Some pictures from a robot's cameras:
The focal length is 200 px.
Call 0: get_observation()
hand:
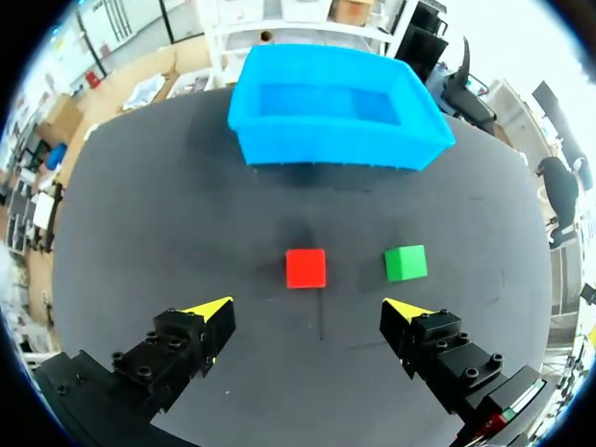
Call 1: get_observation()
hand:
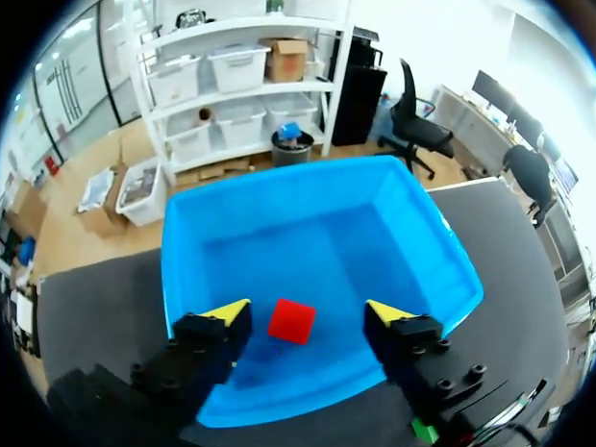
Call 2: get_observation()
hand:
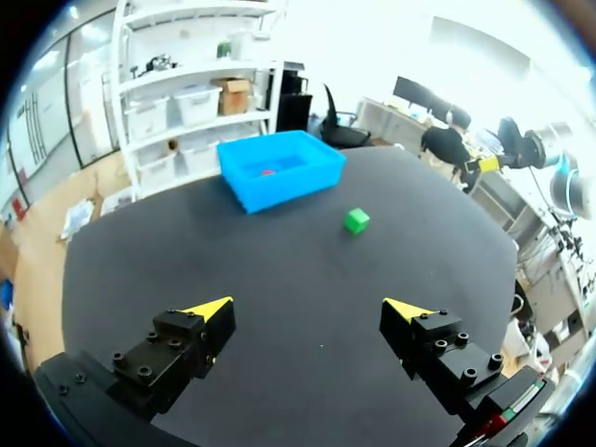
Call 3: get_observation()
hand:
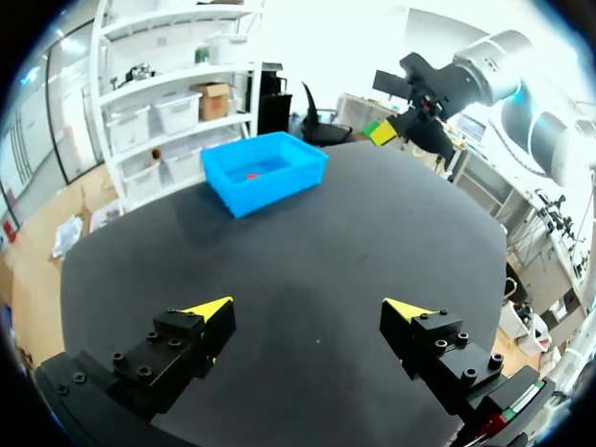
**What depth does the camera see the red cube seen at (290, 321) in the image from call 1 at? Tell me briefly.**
Roughly 13.6 cm.

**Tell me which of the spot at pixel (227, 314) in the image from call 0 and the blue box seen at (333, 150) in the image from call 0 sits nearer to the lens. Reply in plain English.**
The spot at pixel (227, 314) in the image from call 0, it seems.

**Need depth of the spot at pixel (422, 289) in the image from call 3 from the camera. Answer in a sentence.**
The depth is 28.5 cm.

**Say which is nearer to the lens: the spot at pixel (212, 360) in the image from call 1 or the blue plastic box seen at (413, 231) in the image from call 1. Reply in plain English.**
The spot at pixel (212, 360) in the image from call 1, it seems.

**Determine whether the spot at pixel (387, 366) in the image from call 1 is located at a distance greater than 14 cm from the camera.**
No

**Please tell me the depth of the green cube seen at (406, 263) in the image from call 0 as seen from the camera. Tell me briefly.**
Roughly 16.1 cm.

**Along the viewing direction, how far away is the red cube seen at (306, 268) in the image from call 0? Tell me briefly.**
15.5 cm from the camera.

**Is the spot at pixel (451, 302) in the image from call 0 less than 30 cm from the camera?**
Yes

